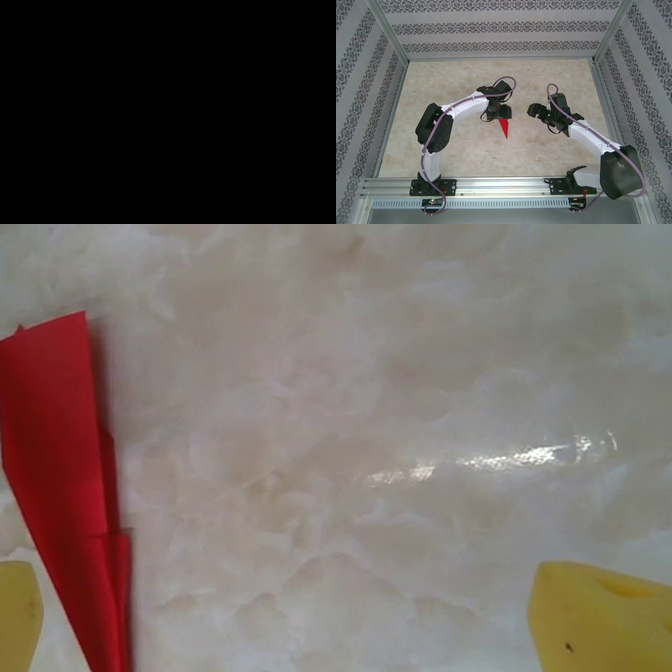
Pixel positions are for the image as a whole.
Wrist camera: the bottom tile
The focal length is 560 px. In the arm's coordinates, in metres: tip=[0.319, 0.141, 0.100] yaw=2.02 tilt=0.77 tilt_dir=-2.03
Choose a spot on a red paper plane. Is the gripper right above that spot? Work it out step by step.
Red paper plane: pixel (57, 459)
Where the gripper would land: (436, 527)
Gap right in the image ≈ -0.165 m
Gap up in the image ≈ 0.021 m
Image right, in the arm's axes = (cos(yaw), sin(yaw)) = (cos(2.02), sin(2.02)) = (-0.434, 0.901)
Image up, in the arm's axes = (-sin(yaw), cos(yaw)) = (-0.901, -0.434)
Move = gap right · image right + gap up · image up = -0.165 · (-0.434, 0.901) + 0.021 · (-0.901, -0.434) = (0.053, -0.158) m
New position = tip + move = (0.319, 0.141) + (0.053, -0.158) = (0.372, -0.017) m
Distance to move = √(0.053² + (-0.158)²) = 0.167 m
Lined up (within 0.02 m)? 0.167 ≥ 0.02, so no
